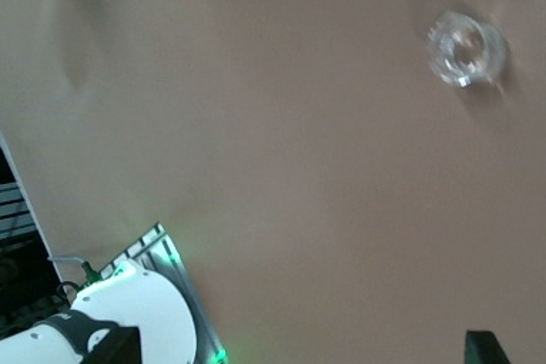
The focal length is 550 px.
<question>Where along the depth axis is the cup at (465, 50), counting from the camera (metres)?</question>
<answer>Roughly 0.457 metres</answer>
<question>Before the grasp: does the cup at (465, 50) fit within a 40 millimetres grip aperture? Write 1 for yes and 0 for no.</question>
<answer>0</answer>
